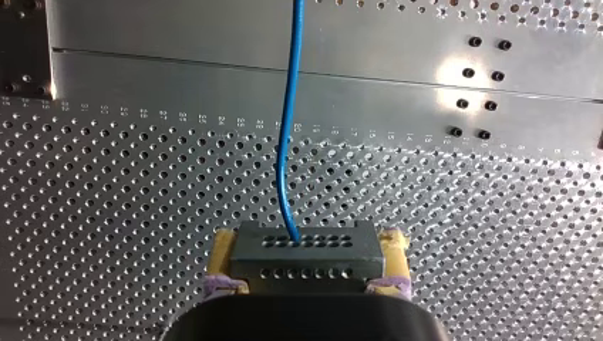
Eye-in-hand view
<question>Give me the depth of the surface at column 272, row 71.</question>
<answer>Looks like 44.1cm.</answer>
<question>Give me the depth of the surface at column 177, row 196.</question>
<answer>Looks like 47.7cm.</answer>
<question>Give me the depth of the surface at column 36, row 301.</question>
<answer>Looks like 51.4cm.</answer>
